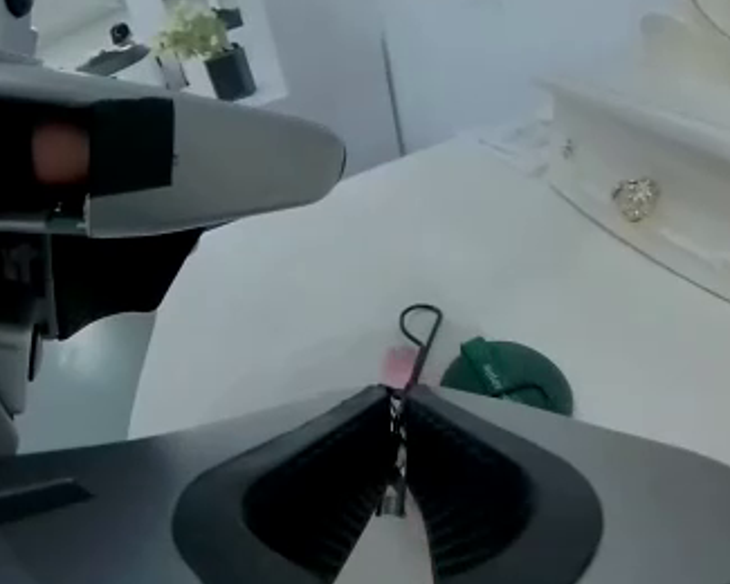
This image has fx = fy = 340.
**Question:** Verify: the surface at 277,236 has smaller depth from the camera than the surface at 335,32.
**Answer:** Yes

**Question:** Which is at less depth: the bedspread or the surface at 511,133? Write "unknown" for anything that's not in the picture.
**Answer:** unknown

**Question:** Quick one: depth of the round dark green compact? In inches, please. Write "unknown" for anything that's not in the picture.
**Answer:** 5.2 in

